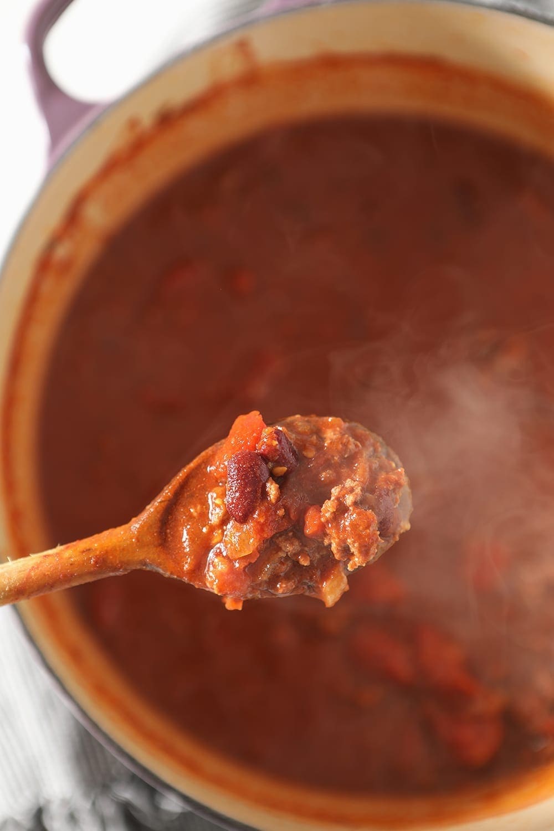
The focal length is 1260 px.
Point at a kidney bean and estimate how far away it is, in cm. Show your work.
Pixel: (244, 483)
Opposite edges: (239, 521), (250, 450)
Span in pixels = √((250 − 239)² + (521 − 450)²) = 72 px
True span ≈ 1.6 cm
Distance from the camera = focal length × true span ÷ span in pixels = 1260 × 1.6 ÷ 72 = 28.0 cm
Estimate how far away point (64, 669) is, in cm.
34.9
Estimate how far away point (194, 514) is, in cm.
29.8
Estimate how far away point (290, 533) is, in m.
0.29
